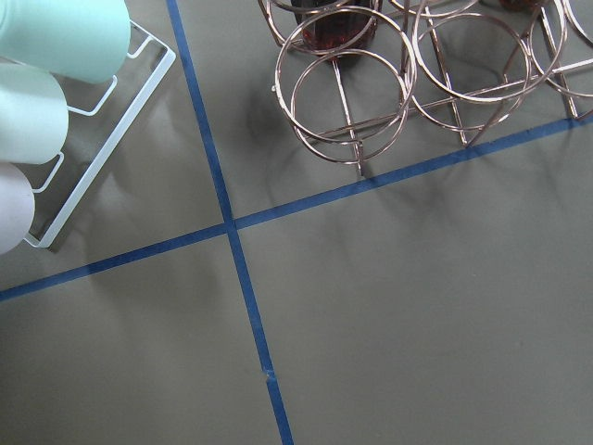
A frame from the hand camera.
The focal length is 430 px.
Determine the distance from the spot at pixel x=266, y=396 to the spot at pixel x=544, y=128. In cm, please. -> 32.6 cm
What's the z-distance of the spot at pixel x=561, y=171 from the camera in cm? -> 34.9 cm
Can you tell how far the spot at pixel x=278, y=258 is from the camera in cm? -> 38.4 cm
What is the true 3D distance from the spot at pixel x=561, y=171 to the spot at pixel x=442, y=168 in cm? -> 9.3 cm
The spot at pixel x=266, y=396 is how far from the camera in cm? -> 37.7 cm
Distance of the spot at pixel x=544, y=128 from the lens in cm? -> 35.4 cm
